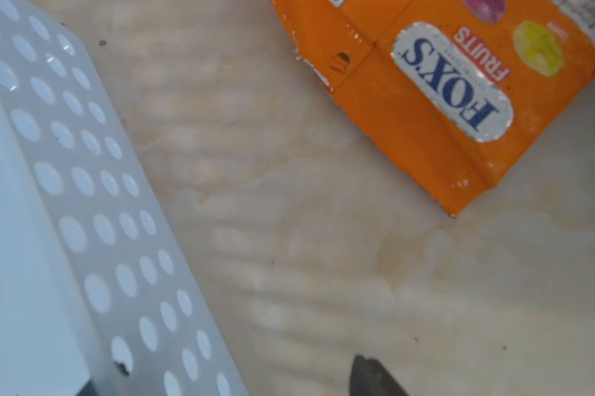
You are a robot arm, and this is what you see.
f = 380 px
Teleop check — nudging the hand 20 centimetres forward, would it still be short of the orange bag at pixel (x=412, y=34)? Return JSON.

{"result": false}

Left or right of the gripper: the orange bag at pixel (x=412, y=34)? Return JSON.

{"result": "right"}

